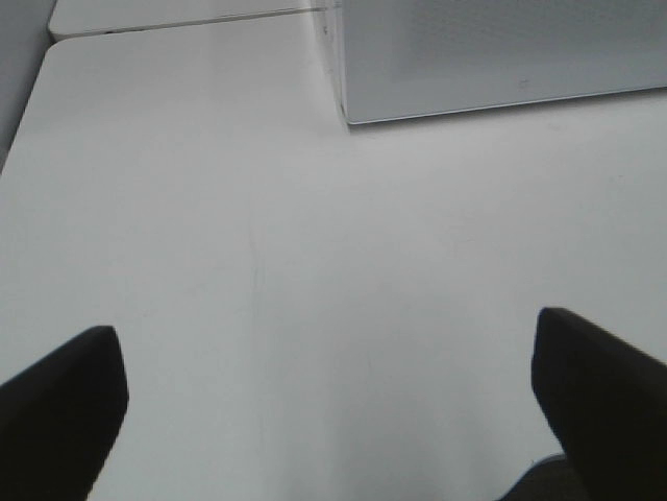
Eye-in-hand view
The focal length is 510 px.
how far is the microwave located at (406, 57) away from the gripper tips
Approx. 387 millimetres
